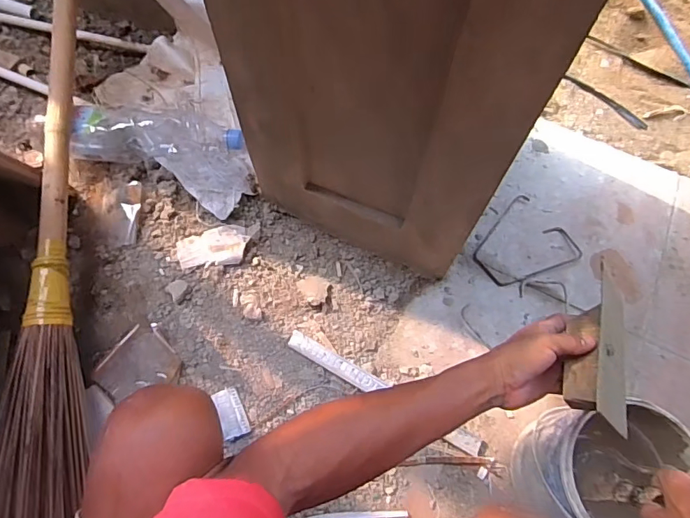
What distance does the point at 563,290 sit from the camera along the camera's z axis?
82.6cm

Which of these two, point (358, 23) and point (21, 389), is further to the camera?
point (21, 389)

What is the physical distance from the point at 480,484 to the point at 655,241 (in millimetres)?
561

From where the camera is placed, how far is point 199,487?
13.57 inches

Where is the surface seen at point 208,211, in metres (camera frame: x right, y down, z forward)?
(-0.232, -0.081, 0.795)

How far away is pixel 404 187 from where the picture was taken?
2.113 ft

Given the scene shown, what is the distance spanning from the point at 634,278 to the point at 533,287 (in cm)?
19.3

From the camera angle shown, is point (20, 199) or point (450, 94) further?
point (20, 199)

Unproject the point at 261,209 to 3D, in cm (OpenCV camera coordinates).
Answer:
(-15.0, -8.9, 84.3)

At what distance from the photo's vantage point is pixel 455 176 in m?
0.57

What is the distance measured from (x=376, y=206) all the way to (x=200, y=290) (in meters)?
0.30

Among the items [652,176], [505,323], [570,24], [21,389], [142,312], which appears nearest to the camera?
[570,24]

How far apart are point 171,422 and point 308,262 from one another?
0.48 metres

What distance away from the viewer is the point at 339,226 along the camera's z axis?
81.3 centimetres

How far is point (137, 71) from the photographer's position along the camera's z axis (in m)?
0.87

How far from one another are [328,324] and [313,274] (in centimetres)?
9.7

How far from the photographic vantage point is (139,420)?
0.36 meters

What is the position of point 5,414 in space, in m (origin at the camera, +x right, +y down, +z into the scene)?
(-0.406, 0.185, 0.563)

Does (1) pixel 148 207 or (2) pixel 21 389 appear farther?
(1) pixel 148 207

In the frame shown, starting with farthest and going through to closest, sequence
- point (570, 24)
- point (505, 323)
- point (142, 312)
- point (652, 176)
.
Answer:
point (652, 176)
point (505, 323)
point (142, 312)
point (570, 24)

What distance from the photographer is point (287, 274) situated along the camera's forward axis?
80.6 centimetres

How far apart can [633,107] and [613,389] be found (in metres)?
0.85

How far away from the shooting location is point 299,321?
2.512ft
